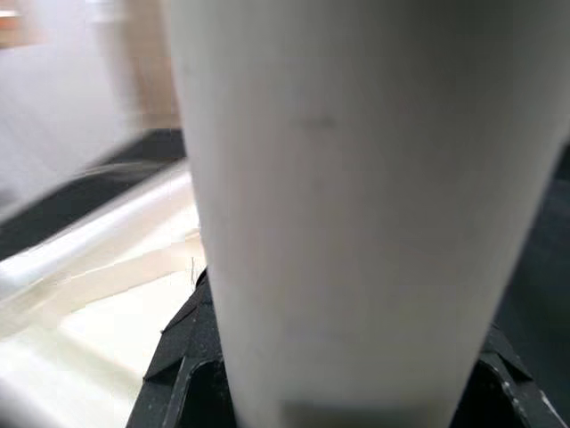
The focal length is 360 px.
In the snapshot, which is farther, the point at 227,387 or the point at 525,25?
the point at 227,387

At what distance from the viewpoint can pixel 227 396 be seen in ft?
0.199

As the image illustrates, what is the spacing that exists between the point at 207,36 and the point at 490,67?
0.031 m

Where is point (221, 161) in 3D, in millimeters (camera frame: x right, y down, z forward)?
(-8, -6, 47)

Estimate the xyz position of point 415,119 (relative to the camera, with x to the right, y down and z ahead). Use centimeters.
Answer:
(1.4, -1.0, 3.9)

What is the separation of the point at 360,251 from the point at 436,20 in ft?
0.089

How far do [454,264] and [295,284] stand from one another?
0.072ft

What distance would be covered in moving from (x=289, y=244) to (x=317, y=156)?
0.043ft

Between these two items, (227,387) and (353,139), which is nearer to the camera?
(353,139)

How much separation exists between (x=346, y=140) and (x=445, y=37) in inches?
0.55

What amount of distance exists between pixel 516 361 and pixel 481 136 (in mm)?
44

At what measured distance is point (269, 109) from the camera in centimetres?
4.1

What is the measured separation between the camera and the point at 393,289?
4.9 cm

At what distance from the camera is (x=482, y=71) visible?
37 mm

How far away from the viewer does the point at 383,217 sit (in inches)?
1.74

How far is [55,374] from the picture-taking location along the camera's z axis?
20.3 cm

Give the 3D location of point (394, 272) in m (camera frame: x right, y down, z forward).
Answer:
(0.015, 0.008, 0.048)

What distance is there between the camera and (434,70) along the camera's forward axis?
0.037 metres

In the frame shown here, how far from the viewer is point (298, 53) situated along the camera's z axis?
0.038 m

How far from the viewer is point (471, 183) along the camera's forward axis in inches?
1.67

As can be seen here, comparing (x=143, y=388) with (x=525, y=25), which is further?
(x=143, y=388)
